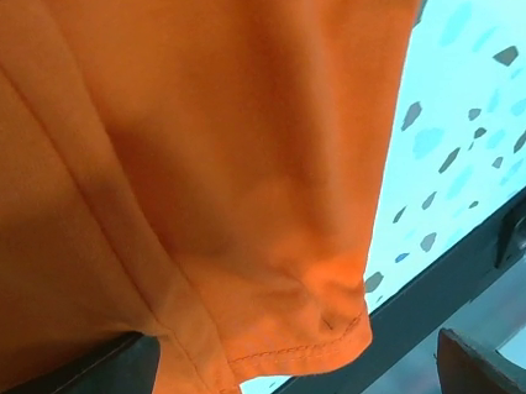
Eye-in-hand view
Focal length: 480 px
[INFO] the orange cloth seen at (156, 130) distance from fingertips: 73 mm.
